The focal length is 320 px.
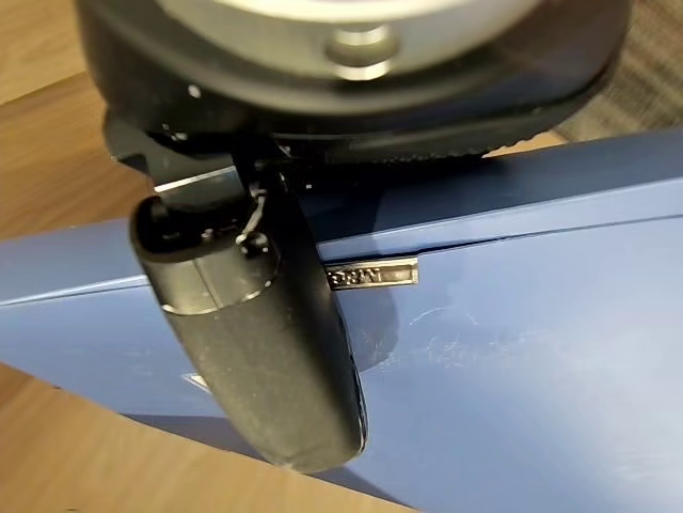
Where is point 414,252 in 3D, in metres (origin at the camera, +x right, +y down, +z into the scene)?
(0.019, -0.004, 0.083)

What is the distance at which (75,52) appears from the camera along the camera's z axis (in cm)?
25.0

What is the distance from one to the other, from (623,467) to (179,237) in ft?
0.701

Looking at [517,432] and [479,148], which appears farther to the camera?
[517,432]

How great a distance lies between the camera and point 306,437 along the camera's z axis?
0.078 m

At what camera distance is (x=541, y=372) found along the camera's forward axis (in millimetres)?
112

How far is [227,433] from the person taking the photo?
162 mm

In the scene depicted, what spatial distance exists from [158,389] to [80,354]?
32 mm

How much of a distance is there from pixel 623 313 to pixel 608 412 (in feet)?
0.185

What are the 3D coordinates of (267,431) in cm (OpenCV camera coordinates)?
(-1.7, 3.8, 7.5)

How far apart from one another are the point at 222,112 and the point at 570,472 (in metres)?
0.213

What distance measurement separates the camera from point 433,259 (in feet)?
0.268

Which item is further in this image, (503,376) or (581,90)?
(503,376)

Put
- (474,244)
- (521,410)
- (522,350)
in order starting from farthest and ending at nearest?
(521,410)
(522,350)
(474,244)

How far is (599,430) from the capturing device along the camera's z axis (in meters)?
0.133

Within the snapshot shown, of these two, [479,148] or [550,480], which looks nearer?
[479,148]

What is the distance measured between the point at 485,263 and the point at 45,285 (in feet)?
0.461

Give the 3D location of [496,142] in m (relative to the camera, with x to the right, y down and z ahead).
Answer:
(0.032, -0.025, 0.066)

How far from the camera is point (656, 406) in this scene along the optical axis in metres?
0.120

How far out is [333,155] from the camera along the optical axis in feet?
0.204

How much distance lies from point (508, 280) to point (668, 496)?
7.90 inches

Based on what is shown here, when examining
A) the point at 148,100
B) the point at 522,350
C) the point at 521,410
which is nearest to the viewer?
the point at 148,100

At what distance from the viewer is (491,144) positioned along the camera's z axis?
66mm
